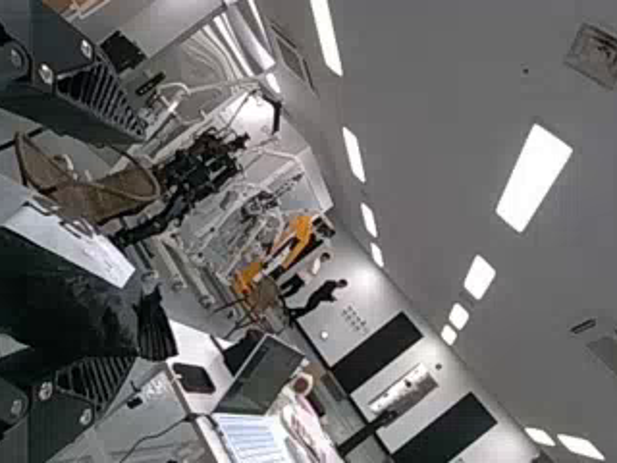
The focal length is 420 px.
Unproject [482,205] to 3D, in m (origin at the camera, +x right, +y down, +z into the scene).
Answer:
(1.560, -0.235, 3.826)

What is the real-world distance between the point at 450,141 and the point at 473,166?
0.932ft

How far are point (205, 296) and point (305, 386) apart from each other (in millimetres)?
2876

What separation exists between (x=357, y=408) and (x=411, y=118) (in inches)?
204.78

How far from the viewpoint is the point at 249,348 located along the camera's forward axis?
4.513ft

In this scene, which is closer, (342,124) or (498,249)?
(498,249)

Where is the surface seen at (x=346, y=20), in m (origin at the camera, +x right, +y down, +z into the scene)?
(0.331, -1.884, 3.725)

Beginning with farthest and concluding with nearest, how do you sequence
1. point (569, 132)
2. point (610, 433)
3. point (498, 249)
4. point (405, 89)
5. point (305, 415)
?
point (610, 433) > point (498, 249) > point (405, 89) > point (569, 132) > point (305, 415)

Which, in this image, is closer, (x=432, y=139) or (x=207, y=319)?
(x=432, y=139)

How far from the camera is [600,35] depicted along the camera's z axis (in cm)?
186.0

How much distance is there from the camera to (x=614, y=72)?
6.267 ft

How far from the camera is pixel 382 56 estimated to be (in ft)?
11.89

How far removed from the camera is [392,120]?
13.951 feet

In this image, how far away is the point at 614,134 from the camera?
215.9 centimetres

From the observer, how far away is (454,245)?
5.08m

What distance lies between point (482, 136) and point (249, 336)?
2510 mm

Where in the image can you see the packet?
(31,290)

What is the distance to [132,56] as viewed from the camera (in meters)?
4.83
